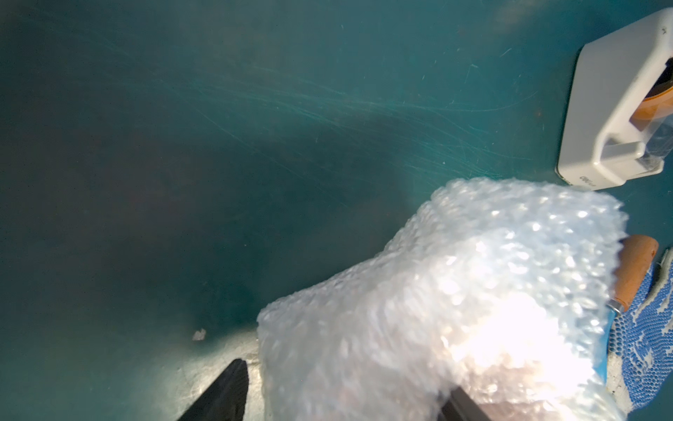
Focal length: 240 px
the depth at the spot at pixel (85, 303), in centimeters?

Close to 10.4 centimeters.

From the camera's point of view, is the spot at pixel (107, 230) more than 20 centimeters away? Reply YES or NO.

NO

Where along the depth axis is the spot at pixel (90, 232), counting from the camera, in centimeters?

Close to 10.3 centimeters.

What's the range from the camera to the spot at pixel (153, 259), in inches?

I'd say 4.4 inches.

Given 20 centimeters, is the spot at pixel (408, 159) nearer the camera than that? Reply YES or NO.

YES

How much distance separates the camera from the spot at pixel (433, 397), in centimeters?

Close to 6.9 centimeters.

